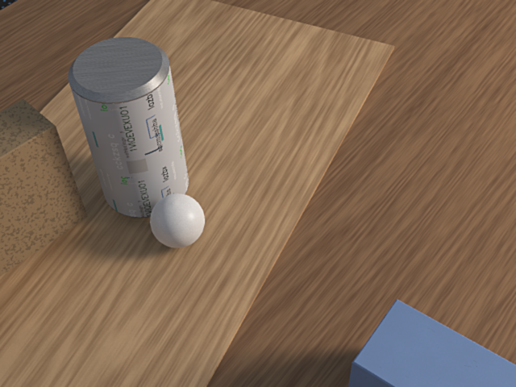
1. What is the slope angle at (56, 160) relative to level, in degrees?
90 degrees
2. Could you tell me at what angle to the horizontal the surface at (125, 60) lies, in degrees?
0 degrees
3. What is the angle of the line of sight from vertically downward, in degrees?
41 degrees
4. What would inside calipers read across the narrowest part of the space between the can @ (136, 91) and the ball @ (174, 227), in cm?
0.5 cm
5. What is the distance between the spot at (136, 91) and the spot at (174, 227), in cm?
9.9 cm
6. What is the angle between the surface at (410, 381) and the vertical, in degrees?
90 degrees
